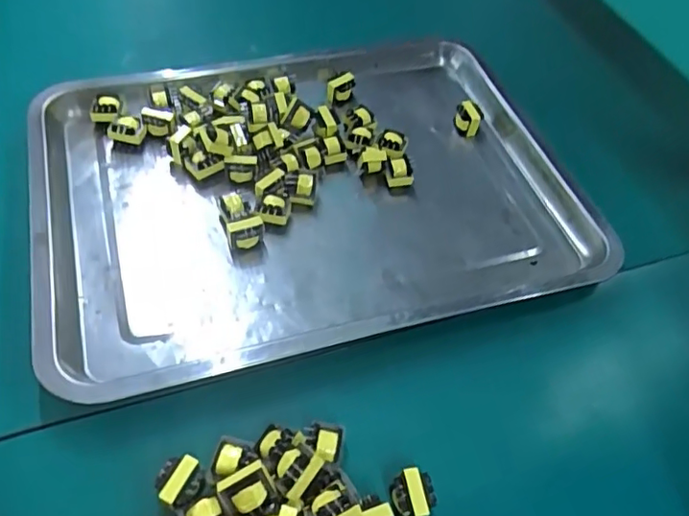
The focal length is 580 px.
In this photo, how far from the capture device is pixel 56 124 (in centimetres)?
46.7

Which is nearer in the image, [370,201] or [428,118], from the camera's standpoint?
[370,201]

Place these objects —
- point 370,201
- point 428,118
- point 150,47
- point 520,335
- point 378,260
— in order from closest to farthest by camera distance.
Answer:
point 520,335 → point 378,260 → point 370,201 → point 428,118 → point 150,47

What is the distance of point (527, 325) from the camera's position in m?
0.379

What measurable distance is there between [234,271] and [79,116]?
0.199m

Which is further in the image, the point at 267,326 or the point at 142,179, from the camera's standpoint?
the point at 142,179

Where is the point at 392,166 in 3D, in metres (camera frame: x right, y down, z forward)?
(0.038, -0.071, 0.454)

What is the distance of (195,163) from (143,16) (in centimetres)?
45.6

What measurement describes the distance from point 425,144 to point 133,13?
20.05 inches

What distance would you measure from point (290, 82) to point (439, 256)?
196mm

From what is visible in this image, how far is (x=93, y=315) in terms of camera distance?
14.51 inches

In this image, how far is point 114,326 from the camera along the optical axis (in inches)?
14.34

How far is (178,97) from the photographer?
0.482m

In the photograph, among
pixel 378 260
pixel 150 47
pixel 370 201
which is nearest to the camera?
pixel 378 260

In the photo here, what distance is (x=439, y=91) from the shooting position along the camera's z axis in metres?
0.535

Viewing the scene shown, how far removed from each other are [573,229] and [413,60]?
22.0 cm

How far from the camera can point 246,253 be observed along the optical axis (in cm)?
41.7

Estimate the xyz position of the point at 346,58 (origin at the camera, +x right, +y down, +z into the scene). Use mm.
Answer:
(2, -178, 519)

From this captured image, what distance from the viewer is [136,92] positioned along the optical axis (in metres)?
0.482

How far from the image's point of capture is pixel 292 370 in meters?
0.347

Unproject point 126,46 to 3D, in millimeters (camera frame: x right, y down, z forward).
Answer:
(-331, -321, 883)

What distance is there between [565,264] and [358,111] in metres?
0.202

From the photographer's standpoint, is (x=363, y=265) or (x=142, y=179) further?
(x=142, y=179)
